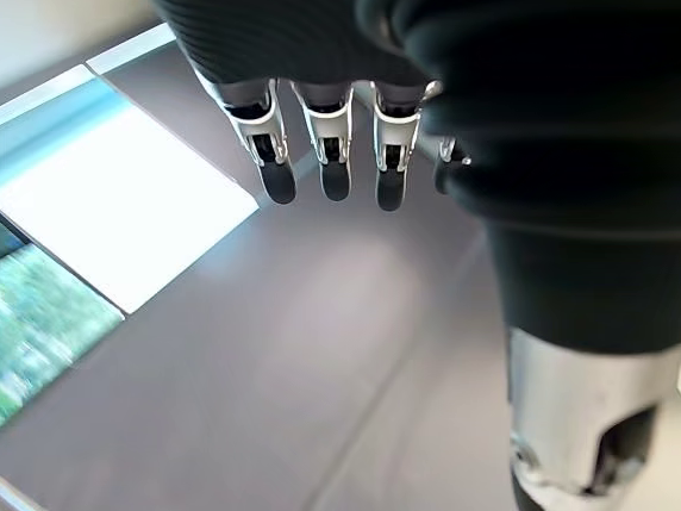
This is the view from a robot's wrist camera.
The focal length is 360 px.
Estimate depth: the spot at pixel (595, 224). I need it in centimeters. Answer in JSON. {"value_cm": 6.0}
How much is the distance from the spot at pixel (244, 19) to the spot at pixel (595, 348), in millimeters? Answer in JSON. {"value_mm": 122}
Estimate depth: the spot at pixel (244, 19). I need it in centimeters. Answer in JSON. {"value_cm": 7.0}
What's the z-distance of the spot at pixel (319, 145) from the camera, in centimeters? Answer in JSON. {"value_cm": 16.3}
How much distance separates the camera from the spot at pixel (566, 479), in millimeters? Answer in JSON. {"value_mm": 124}
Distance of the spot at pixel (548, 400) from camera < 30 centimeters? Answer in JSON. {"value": true}
